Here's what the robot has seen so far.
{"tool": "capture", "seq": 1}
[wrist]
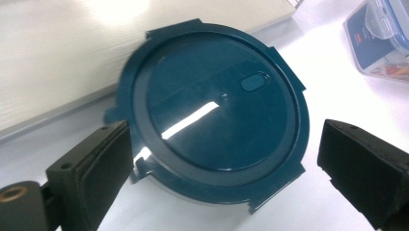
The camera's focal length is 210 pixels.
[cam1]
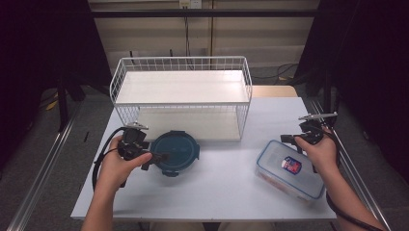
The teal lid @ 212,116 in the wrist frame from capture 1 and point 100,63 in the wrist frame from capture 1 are 132 millimetres apart.
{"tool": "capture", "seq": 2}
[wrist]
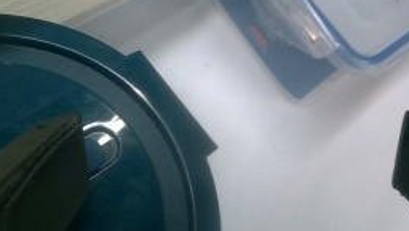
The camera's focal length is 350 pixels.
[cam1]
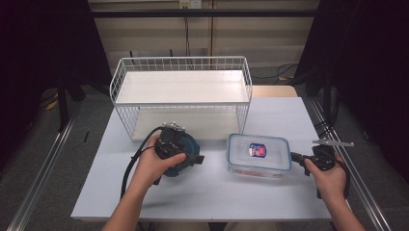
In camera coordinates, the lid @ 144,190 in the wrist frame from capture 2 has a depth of 118 millimetres.
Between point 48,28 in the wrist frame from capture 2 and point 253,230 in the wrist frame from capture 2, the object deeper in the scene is point 253,230 in the wrist frame from capture 2.
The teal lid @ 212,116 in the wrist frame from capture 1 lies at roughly 148 millimetres from the camera.
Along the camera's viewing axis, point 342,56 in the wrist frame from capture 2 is 180 millimetres out.
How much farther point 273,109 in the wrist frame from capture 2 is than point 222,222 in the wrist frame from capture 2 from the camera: 41 millimetres.
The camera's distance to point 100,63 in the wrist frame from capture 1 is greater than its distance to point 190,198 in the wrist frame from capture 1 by 82 millimetres.
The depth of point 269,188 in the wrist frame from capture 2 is 213 millimetres.
